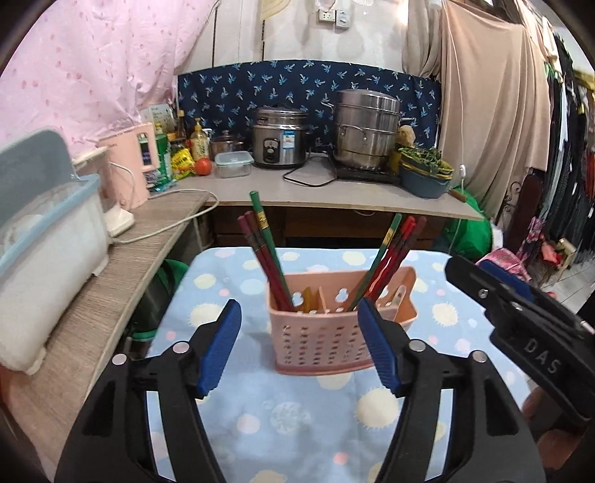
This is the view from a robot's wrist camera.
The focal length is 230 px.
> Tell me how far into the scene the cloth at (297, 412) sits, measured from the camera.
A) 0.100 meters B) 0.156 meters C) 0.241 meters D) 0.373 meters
C) 0.241 meters
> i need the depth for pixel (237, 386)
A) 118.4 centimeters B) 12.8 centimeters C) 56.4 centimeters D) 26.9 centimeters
D) 26.9 centimeters
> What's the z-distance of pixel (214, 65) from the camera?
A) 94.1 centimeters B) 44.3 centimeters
A) 94.1 centimeters
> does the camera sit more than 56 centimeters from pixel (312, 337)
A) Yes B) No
B) No
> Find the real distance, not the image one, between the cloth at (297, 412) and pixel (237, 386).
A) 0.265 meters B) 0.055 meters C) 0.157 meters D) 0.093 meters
D) 0.093 meters
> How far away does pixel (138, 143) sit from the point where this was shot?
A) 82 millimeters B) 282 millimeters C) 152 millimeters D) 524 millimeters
D) 524 millimeters
